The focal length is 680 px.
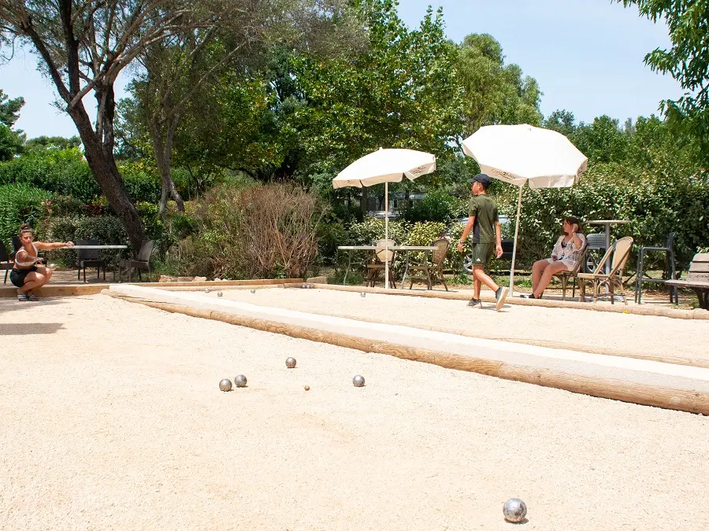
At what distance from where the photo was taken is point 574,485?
9.68 feet

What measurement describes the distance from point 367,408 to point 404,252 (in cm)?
1060

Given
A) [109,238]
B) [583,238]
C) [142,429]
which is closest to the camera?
[142,429]

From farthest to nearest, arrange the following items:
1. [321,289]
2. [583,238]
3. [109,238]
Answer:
[109,238] → [321,289] → [583,238]

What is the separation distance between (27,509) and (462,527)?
168cm

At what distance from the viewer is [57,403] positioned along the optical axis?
4167 millimetres

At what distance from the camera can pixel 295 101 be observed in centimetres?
2760

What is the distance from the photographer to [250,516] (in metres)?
2.62

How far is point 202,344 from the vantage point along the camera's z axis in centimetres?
632

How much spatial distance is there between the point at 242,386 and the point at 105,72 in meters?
11.8

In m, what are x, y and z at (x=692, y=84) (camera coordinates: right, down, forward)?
(5.16, -2.77, 10.51)

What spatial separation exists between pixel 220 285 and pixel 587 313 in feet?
19.8

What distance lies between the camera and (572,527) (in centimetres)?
255

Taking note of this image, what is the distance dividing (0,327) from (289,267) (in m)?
6.25

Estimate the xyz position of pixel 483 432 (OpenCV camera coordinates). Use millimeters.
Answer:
(690, 894, 3676)

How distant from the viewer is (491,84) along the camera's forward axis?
120 ft

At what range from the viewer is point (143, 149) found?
27.9 m

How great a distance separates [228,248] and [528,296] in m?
5.60

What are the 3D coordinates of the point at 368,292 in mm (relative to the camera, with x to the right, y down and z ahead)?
(228, 445, 11410)

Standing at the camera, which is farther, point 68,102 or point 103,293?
point 68,102

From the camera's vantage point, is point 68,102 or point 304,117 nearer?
point 68,102

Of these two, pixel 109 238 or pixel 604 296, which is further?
pixel 109 238

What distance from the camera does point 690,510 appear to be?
271 cm
